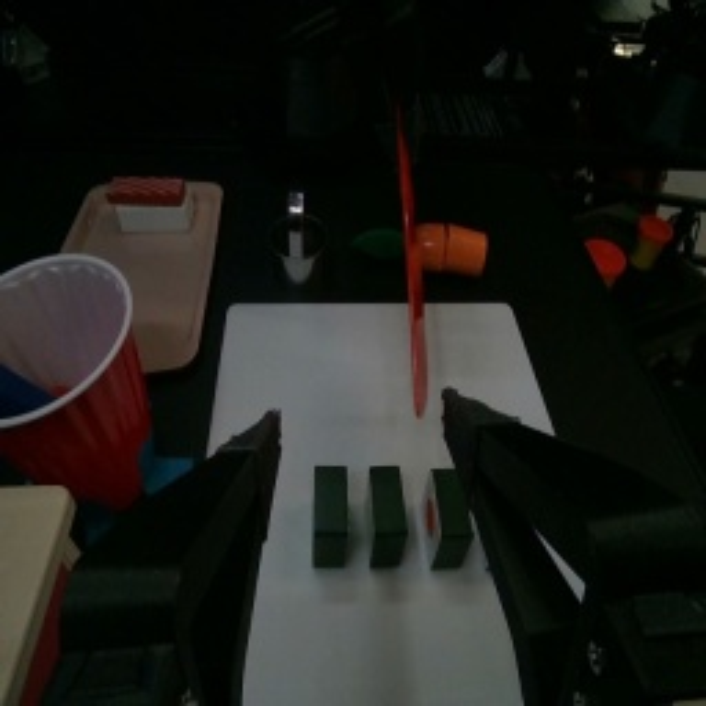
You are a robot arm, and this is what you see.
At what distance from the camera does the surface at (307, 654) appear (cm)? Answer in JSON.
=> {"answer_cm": 24.5}
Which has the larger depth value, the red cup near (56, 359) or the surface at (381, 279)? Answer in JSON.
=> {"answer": "surface at (381, 279)"}
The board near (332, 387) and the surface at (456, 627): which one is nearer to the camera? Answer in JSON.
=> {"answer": "surface at (456, 627)"}
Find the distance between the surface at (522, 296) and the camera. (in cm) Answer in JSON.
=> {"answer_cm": 42.4}
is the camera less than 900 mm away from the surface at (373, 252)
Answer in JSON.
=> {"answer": true}
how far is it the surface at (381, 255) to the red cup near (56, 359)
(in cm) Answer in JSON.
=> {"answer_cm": 28.8}
